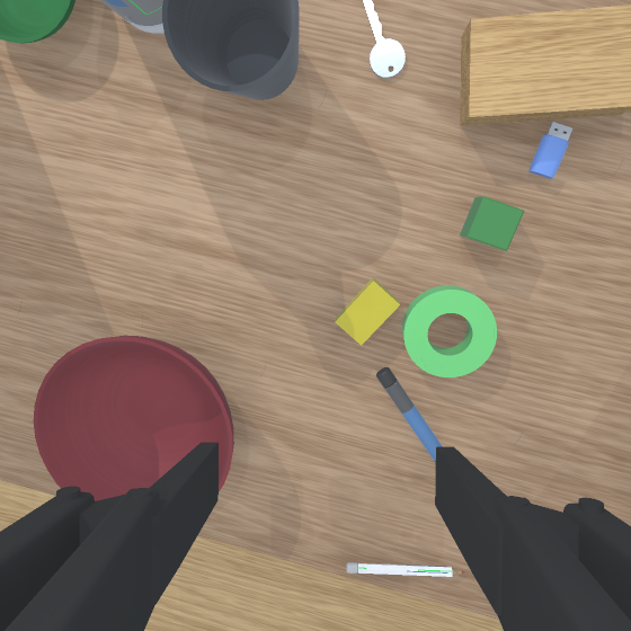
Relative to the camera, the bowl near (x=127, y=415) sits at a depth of 41.2 cm.
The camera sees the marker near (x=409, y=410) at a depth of 37.7 cm.
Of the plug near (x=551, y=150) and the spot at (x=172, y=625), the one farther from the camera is the spot at (x=172, y=625).
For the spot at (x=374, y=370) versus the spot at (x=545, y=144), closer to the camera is the spot at (x=545, y=144).
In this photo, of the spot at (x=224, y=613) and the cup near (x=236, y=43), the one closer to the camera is the cup near (x=236, y=43).
